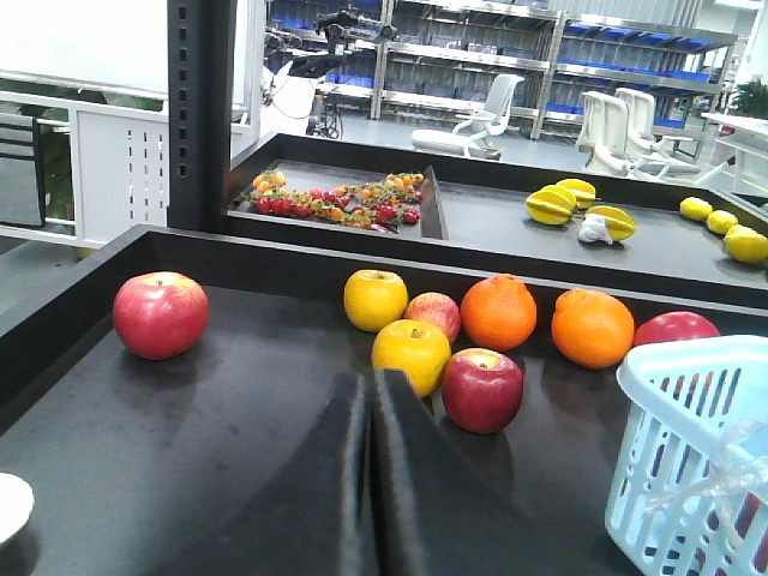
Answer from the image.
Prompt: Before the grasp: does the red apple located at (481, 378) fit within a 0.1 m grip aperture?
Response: Yes

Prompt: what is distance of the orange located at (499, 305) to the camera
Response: 0.724 m

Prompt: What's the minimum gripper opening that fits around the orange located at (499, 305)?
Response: 0.095 m

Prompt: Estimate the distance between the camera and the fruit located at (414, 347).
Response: 0.615 m

